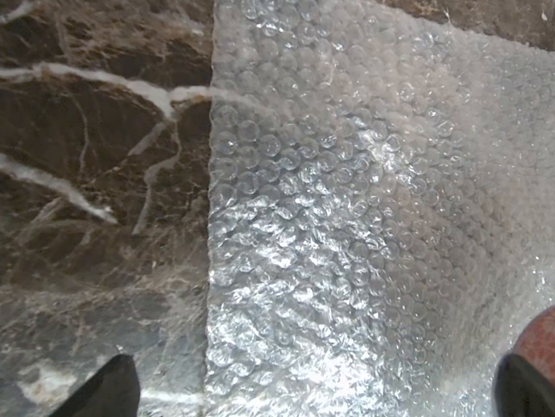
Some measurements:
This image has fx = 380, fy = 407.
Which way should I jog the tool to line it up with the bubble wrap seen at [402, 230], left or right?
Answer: To reach the bubble wrap seen at [402, 230], the hand has to go right.
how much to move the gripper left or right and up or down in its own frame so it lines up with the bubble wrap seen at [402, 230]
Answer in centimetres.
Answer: The alignment correction needed for the bubble wrap seen at [402, 230] in the gripper frame is 4.9cm right and 4.1cm down.
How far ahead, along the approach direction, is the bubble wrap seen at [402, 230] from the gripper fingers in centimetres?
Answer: The bubble wrap seen at [402, 230] lies ahead of the gripper tips, along the gripper axis, by 11.2cm.
